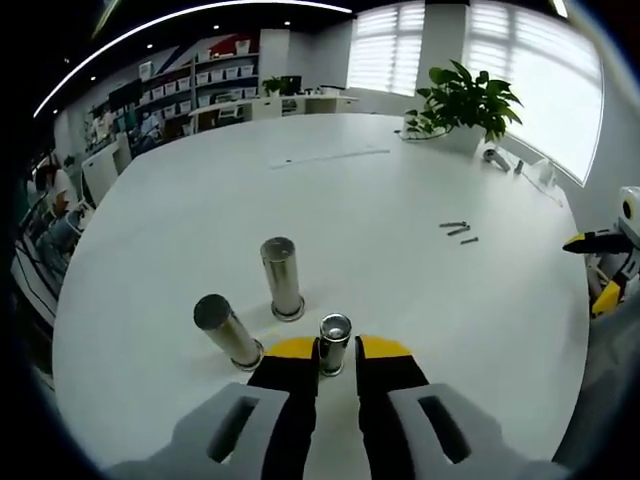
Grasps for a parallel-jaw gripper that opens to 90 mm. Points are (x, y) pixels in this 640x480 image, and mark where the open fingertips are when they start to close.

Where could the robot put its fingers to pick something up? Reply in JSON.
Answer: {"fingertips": [[205, 359], [258, 315]]}

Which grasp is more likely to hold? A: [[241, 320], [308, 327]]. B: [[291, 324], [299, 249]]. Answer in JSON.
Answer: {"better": "B", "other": "misses"}

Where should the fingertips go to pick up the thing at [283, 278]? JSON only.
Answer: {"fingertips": [[256, 290], [308, 273]]}

